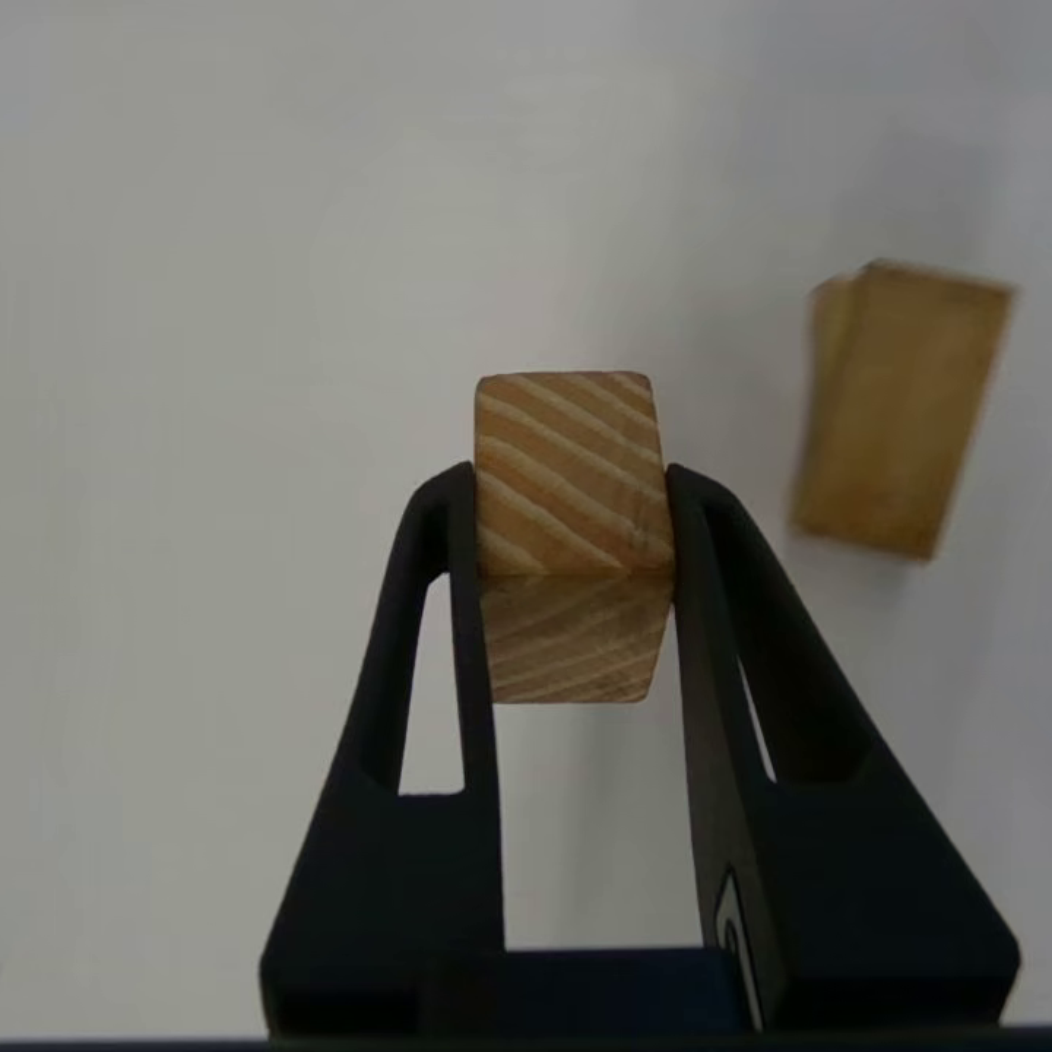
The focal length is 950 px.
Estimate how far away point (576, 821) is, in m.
0.266
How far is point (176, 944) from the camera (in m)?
0.290
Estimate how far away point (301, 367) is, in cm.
25.7
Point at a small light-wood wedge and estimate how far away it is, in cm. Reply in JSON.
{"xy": [566, 526], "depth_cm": 11.7}
